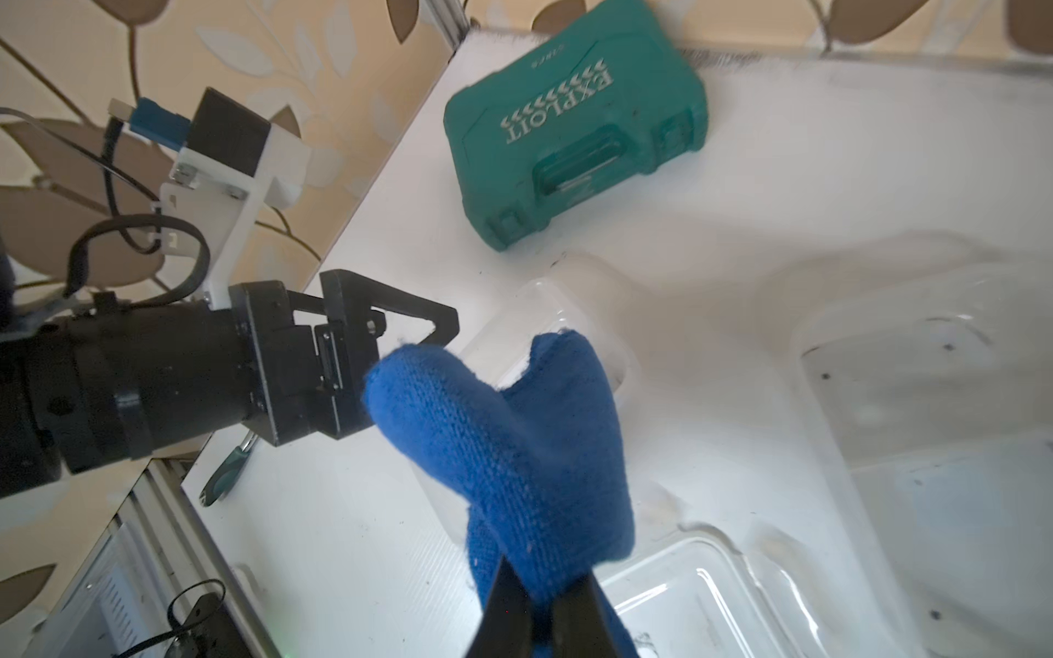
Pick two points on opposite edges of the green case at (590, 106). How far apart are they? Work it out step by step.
Real size ≈ 24.0 cm
Edge pixels: (456, 175), (684, 58)
Size in pixels = √((684 − 456)² + (175 − 58)²) = 256 px
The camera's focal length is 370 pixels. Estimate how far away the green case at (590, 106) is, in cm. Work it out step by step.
Distance from the camera = focal length × real size / size in pixels = 370 × 24.0 / 256 = 34.7 cm
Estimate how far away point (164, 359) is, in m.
0.15
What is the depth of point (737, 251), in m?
0.32
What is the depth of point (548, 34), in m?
0.49
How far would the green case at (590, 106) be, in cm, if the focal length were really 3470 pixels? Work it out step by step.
Distance from the camera = focal length × real size / size in pixels = 3470 × 24.0 / 256 = 325.3 cm
